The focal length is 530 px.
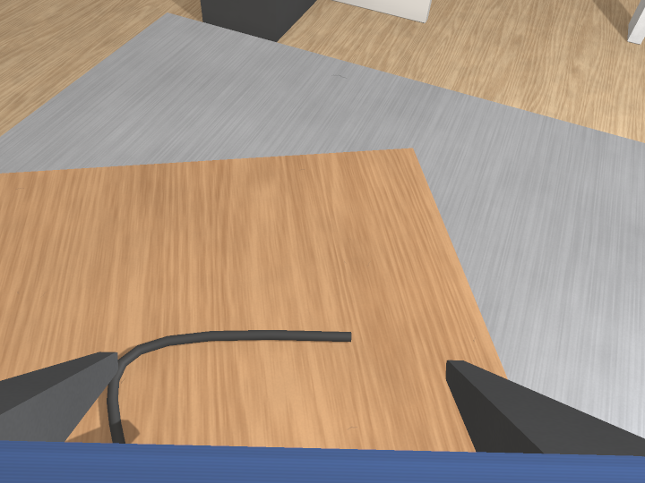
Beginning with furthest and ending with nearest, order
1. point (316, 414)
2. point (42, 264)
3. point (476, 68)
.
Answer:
1. point (476, 68)
2. point (42, 264)
3. point (316, 414)

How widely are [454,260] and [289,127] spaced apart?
13.5 cm

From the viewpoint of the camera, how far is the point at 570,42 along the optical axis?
1.79 m

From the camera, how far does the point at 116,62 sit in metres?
0.37

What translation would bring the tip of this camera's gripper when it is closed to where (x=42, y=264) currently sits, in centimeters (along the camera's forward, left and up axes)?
(11.4, 12.2, 2.1)

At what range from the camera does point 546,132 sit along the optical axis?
34.3 centimetres

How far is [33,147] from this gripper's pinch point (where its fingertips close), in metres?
0.25

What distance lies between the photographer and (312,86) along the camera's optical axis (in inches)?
14.30

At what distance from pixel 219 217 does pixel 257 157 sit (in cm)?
5.1

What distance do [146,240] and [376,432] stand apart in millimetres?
145

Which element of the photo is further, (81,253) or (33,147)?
(33,147)

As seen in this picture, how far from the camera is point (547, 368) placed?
0.23m

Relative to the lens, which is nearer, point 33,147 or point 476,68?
point 33,147

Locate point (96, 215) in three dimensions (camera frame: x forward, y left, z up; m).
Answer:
(0.275, 0.117, 0.014)

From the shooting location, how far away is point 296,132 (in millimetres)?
330

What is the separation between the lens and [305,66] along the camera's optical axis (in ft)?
1.24

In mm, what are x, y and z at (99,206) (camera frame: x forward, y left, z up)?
(279, 117, 19)

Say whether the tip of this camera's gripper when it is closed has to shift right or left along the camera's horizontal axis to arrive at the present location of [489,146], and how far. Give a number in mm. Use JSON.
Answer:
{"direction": "right", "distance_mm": 115}

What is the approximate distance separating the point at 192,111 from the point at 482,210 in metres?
0.19

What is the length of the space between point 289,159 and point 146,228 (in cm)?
9.1

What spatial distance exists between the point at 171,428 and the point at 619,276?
0.22m

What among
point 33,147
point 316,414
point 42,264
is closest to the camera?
point 316,414

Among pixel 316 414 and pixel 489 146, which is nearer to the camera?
pixel 316 414

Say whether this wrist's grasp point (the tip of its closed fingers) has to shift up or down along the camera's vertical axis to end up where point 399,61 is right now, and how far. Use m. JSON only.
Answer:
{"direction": "up", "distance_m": 0.594}

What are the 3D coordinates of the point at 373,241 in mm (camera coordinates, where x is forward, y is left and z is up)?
(273, -26, 0)

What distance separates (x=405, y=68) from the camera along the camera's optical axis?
1.63m

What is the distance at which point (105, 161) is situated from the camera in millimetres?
303
